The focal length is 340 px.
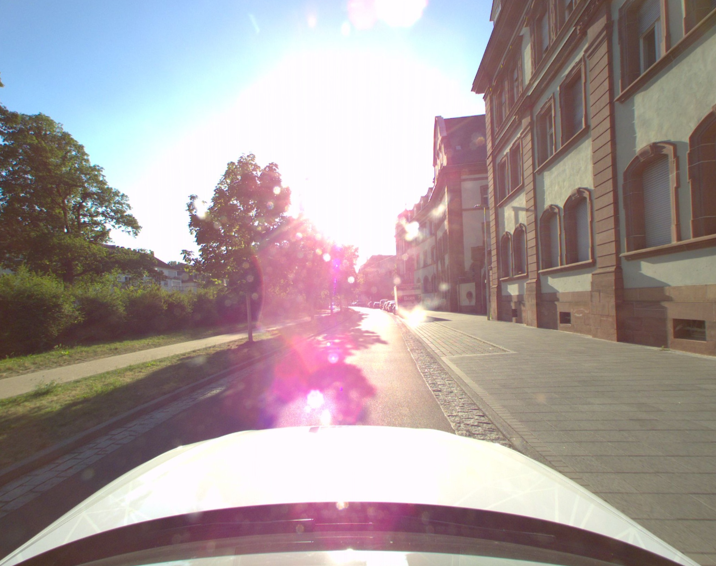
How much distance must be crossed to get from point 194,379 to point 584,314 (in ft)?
40.5

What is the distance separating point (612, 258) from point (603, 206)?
1.62m

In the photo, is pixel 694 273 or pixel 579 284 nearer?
pixel 694 273

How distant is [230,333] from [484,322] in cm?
1373

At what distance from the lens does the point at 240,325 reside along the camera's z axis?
72.1 feet

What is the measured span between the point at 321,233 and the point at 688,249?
1651cm

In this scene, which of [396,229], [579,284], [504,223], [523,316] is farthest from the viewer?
[396,229]

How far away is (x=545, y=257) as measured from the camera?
1507 centimetres

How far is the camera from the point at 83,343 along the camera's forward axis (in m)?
11.7

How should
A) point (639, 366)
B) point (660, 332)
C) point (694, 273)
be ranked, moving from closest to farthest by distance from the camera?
point (639, 366)
point (694, 273)
point (660, 332)

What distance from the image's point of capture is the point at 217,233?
11829 mm

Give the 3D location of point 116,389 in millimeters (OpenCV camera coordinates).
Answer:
(-4387, 1901, 5675)

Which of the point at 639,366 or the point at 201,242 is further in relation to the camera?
the point at 201,242

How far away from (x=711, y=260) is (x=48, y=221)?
151 ft

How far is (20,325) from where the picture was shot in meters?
9.21

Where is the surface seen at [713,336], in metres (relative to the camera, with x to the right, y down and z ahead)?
(7.22, 1.11, 7.44)

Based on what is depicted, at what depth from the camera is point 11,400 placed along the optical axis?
4.98m

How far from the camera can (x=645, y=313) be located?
9.29m

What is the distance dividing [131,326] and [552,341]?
17.0 m

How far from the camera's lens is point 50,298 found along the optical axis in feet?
33.1

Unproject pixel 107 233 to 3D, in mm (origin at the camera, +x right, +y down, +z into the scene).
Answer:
(-34275, -6694, 43507)

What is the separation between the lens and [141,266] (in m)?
42.3

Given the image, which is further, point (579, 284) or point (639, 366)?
point (579, 284)
